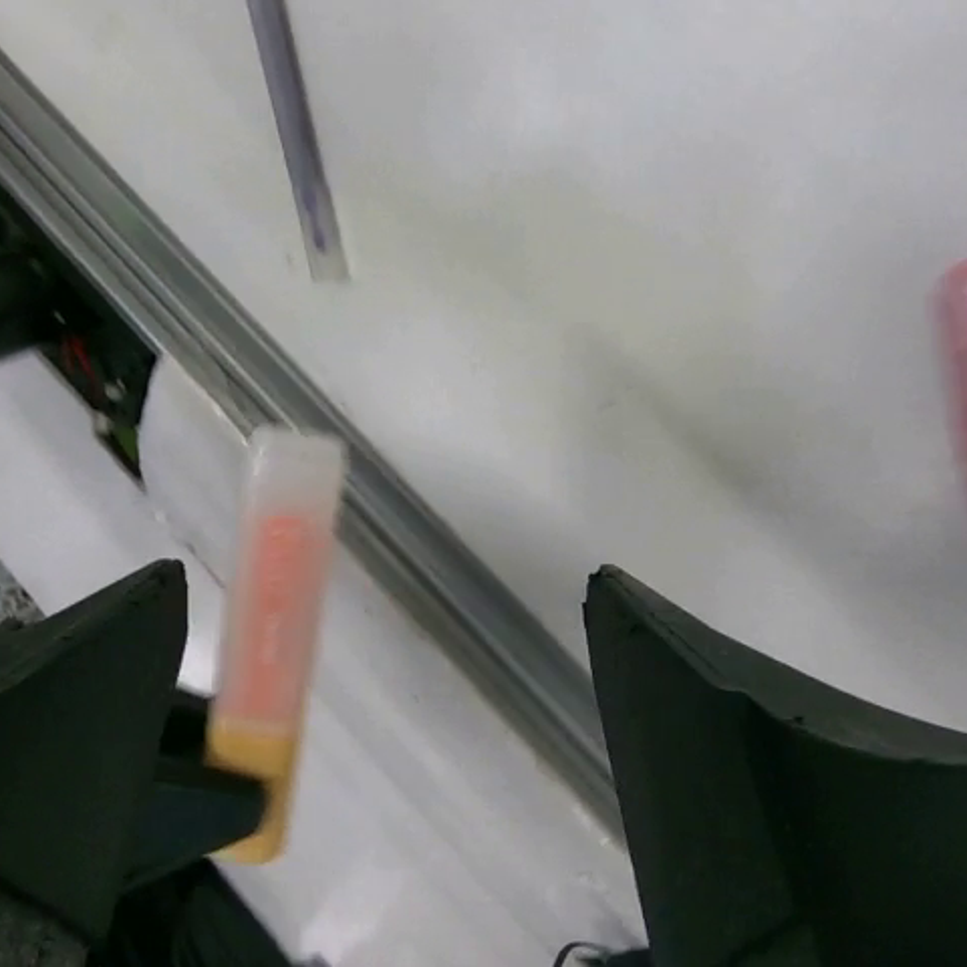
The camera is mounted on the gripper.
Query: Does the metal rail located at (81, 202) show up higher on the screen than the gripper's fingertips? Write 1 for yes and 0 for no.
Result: 1.
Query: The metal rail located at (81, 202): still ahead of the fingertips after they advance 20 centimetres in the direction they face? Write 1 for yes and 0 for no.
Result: 1
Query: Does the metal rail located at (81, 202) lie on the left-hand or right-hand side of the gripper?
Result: Left.
